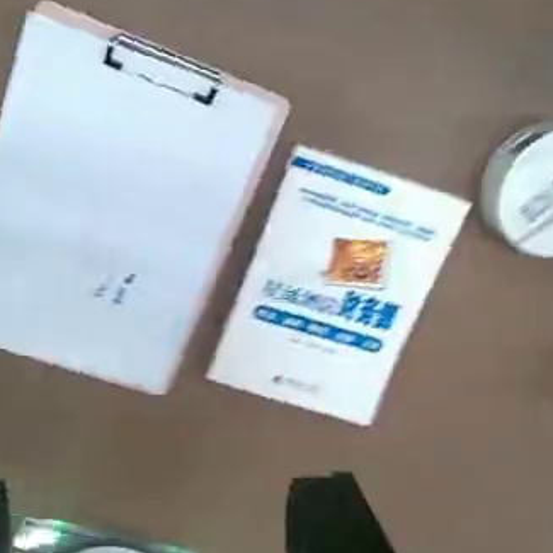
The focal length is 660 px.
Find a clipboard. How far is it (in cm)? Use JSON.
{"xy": [130, 153], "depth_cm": 56.3}
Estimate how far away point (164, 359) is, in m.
0.641
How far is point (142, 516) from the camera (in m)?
0.715
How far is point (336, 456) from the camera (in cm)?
70.1
